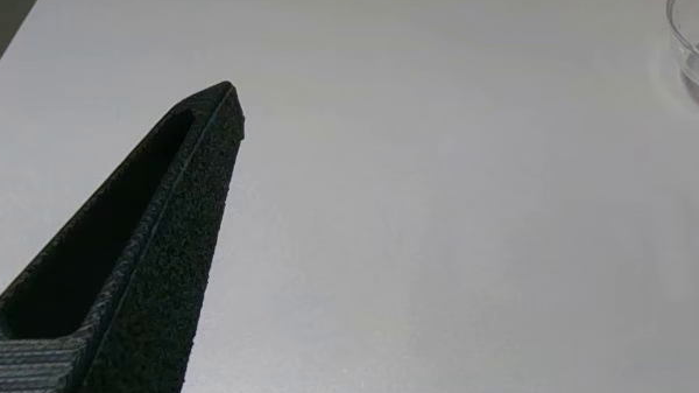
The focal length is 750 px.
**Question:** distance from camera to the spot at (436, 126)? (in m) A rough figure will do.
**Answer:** 0.39

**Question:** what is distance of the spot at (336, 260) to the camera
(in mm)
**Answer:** 348

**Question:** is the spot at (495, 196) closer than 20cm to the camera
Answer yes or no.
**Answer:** No

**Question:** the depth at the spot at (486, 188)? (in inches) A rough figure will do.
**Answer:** 14

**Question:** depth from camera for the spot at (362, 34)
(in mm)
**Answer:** 445

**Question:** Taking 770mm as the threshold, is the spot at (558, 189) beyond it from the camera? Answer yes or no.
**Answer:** No

